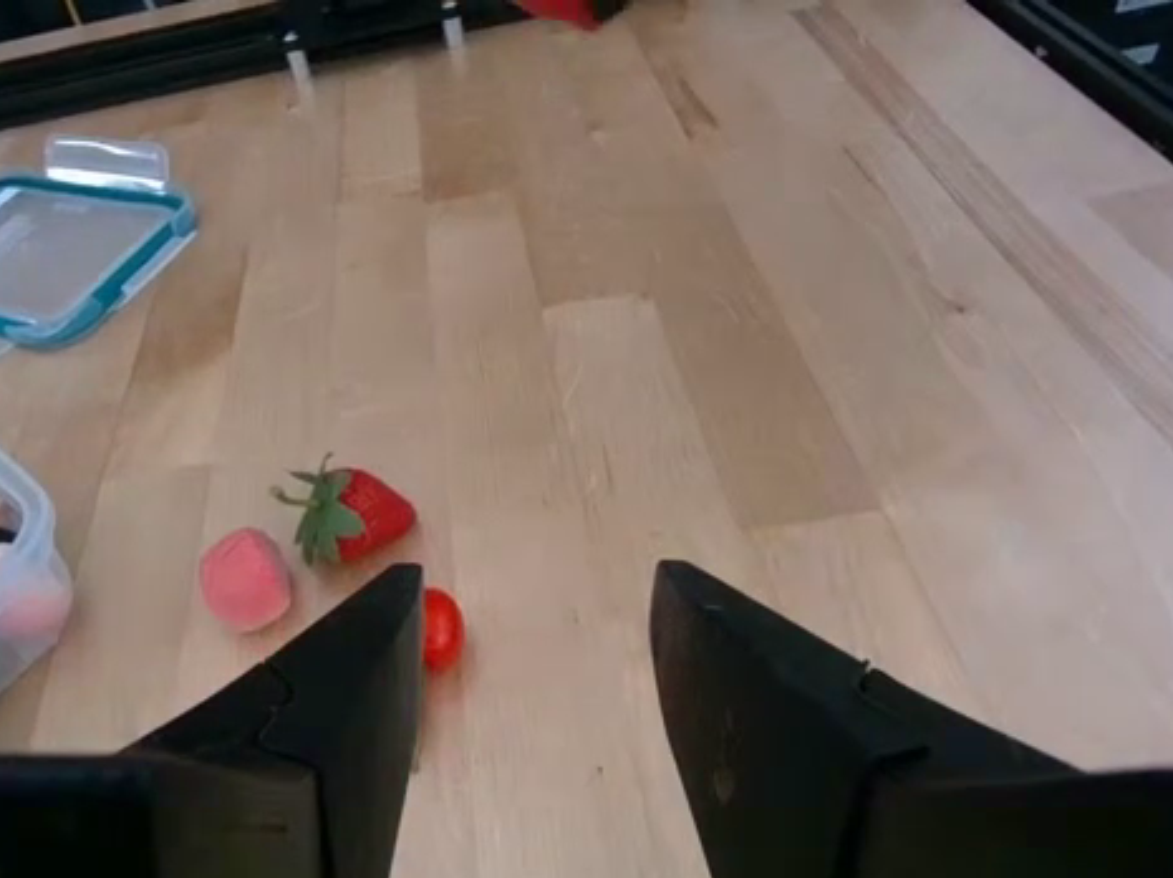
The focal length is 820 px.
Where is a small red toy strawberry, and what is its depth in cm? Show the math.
Location: (356, 518)
Edge pixels: (295, 529), (386, 487)
Apparent size = √((386 − 295)² + (529 − 487)²) = 100 px
Physical size ≈ 3.4 cm
Depth = focal length × physical size ÷ apparent size = 820 × 3.4 ÷ 100 = 27.9 cm
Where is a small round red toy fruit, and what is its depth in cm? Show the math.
Location: (452, 644)
Edge pixels: (445, 594), (445, 669)
Apparent size = 669 − 594 = 75 px
Physical size ≈ 2.2 cm
Depth = focal length × physical size ÷ apparent size = 820 × 2.2 ÷ 75 = 24.1 cm
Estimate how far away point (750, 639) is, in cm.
8.0
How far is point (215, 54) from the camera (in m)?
0.56
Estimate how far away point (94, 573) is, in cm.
29.8
